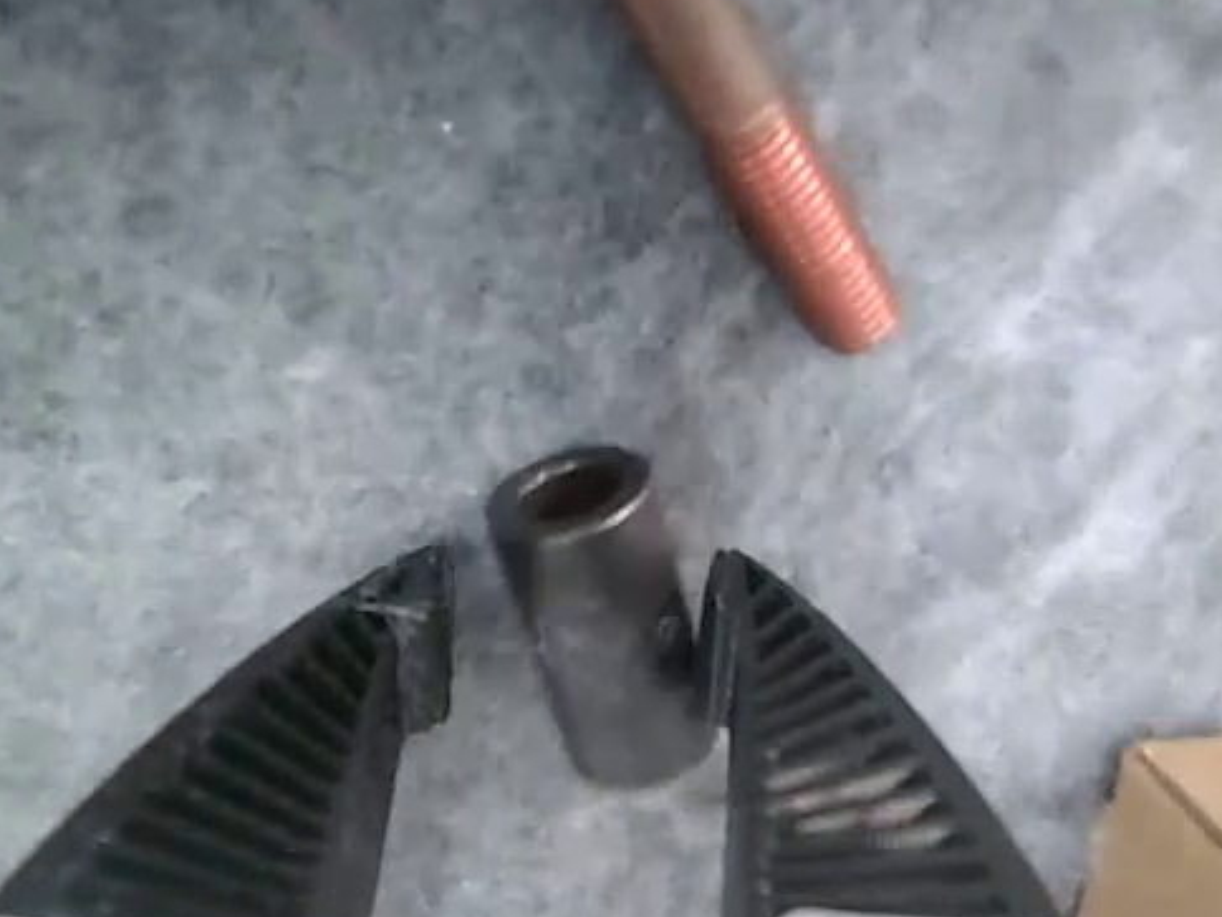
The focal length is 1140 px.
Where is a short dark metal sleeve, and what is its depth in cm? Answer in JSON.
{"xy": [599, 620], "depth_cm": 12.0}
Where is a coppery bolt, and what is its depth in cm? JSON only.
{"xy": [705, 61], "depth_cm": 11.2}
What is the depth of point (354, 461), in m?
0.13
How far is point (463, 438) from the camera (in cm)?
12.7
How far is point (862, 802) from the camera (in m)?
0.09
